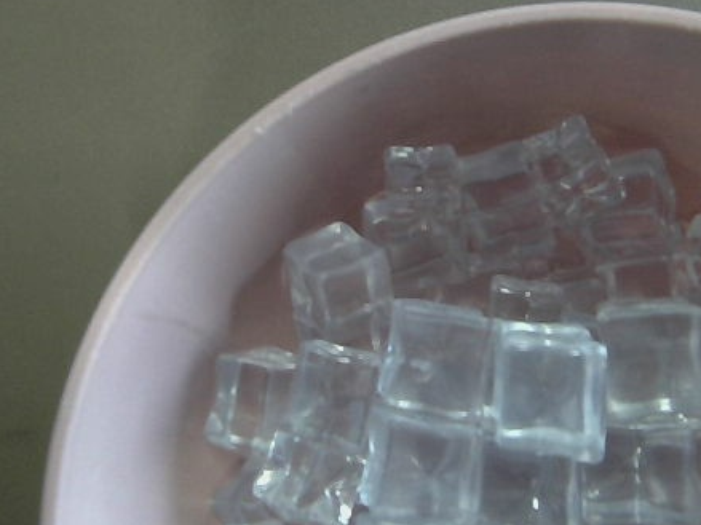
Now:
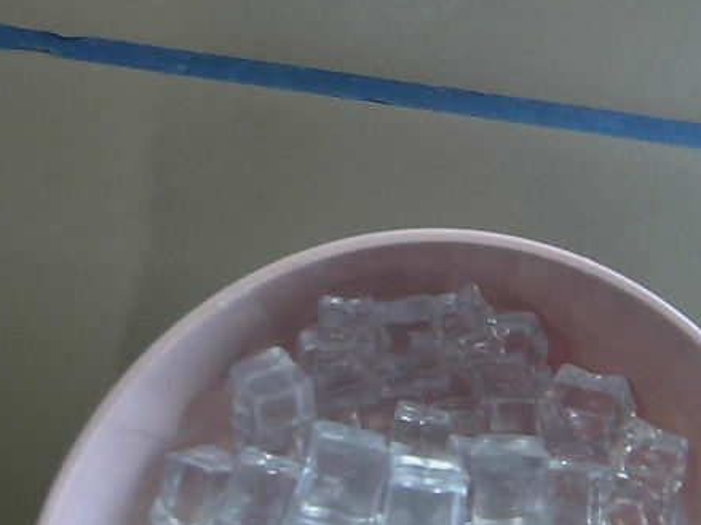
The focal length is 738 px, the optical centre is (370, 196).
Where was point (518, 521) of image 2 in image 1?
[664, 401]
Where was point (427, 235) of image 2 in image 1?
[525, 15]
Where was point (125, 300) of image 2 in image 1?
[156, 197]
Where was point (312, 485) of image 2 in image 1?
[398, 374]
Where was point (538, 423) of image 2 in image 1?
[674, 285]
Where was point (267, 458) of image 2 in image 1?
[339, 350]
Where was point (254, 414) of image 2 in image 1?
[319, 299]
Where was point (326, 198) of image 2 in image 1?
hidden
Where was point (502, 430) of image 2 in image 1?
[627, 298]
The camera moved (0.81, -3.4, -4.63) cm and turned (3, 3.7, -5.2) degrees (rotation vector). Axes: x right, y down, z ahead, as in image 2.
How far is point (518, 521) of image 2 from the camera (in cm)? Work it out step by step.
Same point in image 1: (664, 401)
Lens distortion: small
With the camera's turn undone = (664, 401) rotated by (-3, -3.7, 5.2) degrees = (593, 462)
Parallax in x = 593 - 518 = 75 px
Pixels from centre = 593 - 370 = 223 px
Depth = (focal length * move right - pixels from centre * move ahead) / parallax = (738 * 0.81 - 223 * (-4.63)) / 75 = (597.78 - (-1032.49)) / 75 = 1630.27 / 75 = 21.7 cm
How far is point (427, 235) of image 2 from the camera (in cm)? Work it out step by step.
Same point in image 1: (525, 15)
Lens distortion: small
With the camera's turn undone = (525, 15) rotated by (-3, -3.7, 5.2) degrees = (488, 70)
Parallax in y = 70 - 235 = -165 px
Pixels from centre = 70 - 196 = -126 px
Depth = (focal length * move down - pixels from centre * move ahead) / parallax = (738 * (-3.4) - (-126) * (-4.63)) / (-165) = (-2509.2 - 583.38) / (-165) = -3092.58 / (-165) = 18.7 cm
